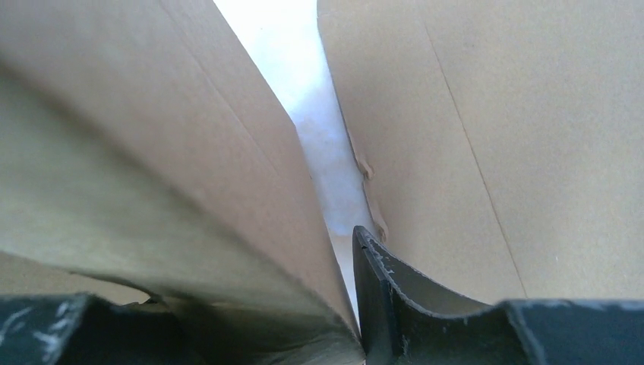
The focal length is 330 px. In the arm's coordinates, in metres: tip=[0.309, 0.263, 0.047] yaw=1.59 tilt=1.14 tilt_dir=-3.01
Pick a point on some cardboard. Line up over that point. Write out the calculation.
Cardboard: pixel (490, 89)
Going straight down, the gripper lands at: (313, 230)
Error right in the picture ≈ 0.091 m
Error up in the picture ≈ 0.077 m
Picture right, in the arm's axes = (cos(yaw), sin(yaw)) = (cos(1.59), sin(1.59)) = (-0.019, 1.000)
Picture up, in the arm's axes = (-sin(yaw), cos(yaw)) = (-1.000, -0.019)
Move = error right × picture right + error up × picture up = 0.091 × (-0.019, 1.000) + 0.077 × (-1.000, -0.019) = (-0.079, 0.090) m
Goal = tip + move = (0.309, 0.263) + (-0.079, 0.090) = (0.230, 0.353) m
Length of the move = √((-0.079)² + 0.090²) = 0.120 m
Lined up to begin with (within 0.02 m)? 0.120 ≥ 0.02, so no
